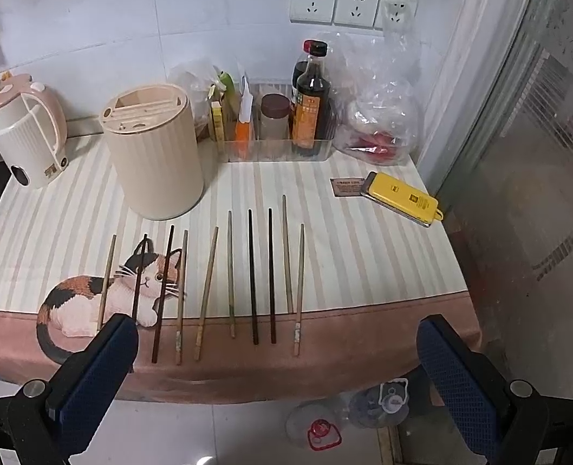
Prompt: Tell me how far into the scene the striped cat-print cloth seen at x=361, y=249 sits, measured from the camera. Give it in millimeters.
Response: roughly 596 millimetres

Prompt: What depth would a depth sensor at the camera report for the cream ribbed utensil holder seen at x=152, y=151 in millimeters?
Response: roughly 459 millimetres

Prompt: Is the surface at x=117, y=157 nearer to the camera than the plastic bag seen at x=380, y=113, or the other way round?
Response: the surface at x=117, y=157

